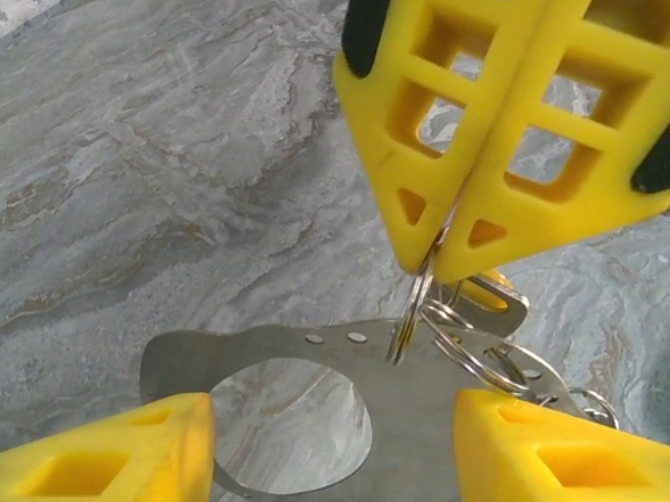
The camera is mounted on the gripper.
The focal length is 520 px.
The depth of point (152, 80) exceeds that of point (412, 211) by 40.0 cm.
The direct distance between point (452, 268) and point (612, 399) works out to 22.4 cm.
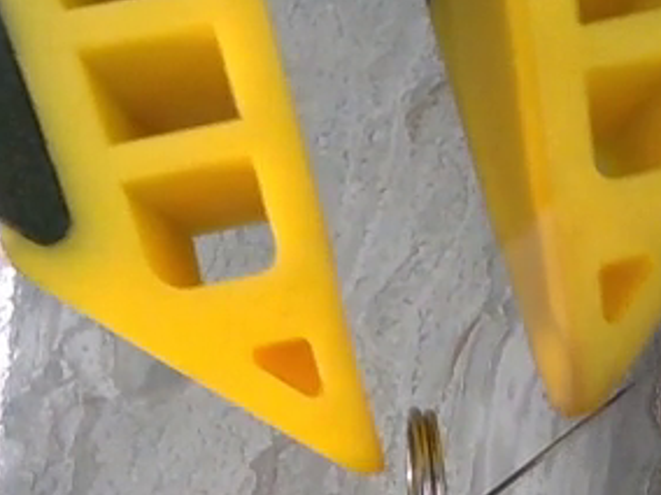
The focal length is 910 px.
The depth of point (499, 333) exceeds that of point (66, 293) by 24.5 cm.
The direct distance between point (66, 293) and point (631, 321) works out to 5.0 cm.
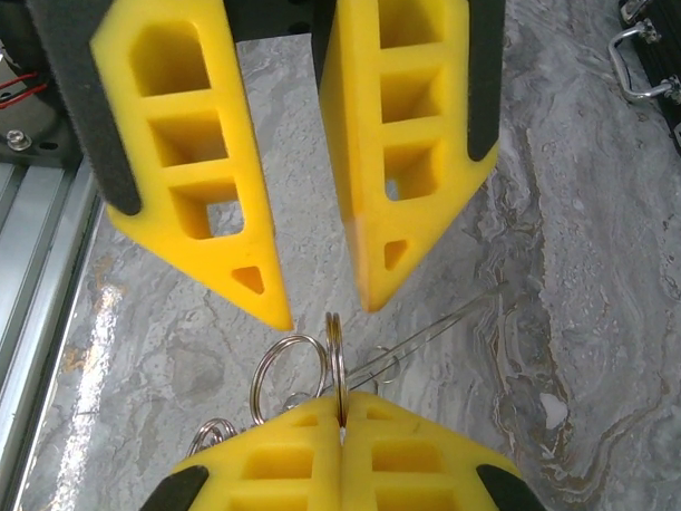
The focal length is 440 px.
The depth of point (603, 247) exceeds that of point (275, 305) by 26.7 cm.
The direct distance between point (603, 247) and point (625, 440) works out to 14.7 cm.
